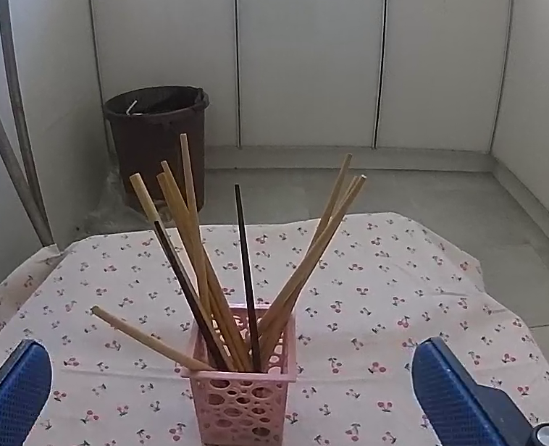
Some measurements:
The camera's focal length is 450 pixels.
The surface at (391, 327) is at a depth of 448 mm.
The distance between the lens and the surface at (457, 3) is 1081 mm.
In the real scene, the surface at (74, 165) and the surface at (85, 3) are separated by 448 mm, point to point.
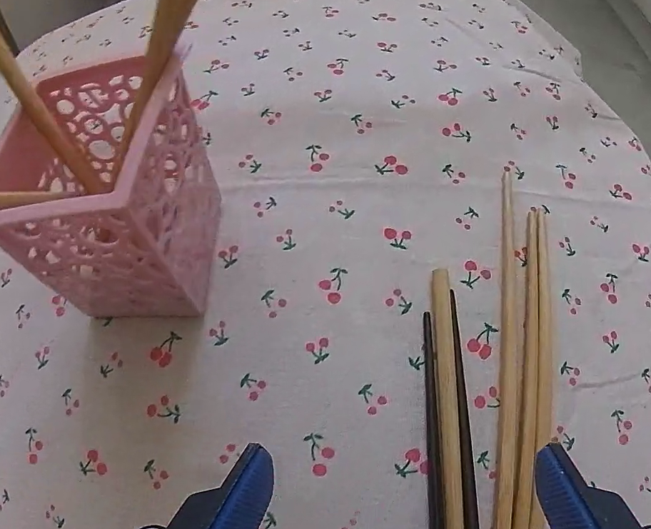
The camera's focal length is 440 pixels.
The surface at (490, 410) is at a depth of 181 mm.
The distance between the lens and the surface at (480, 143) is 246 mm.
In the real scene, the surface at (490, 410) and the surface at (233, 206) are separated by 166 mm, point to point.
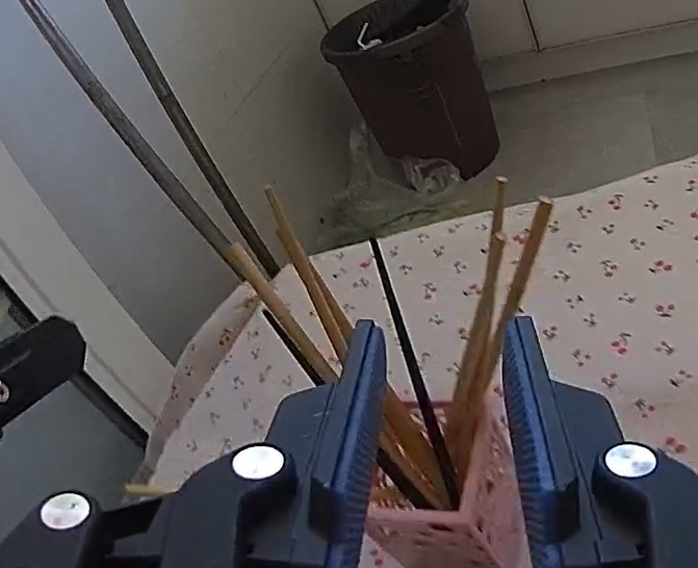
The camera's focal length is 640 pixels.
The surface at (164, 304) is at a depth of 780 mm.
The distance between the lens and the surface at (342, 501) is 85 mm.
In the real scene, the surface at (342, 501) and the surface at (179, 450) are separated by 498 mm, point to point.
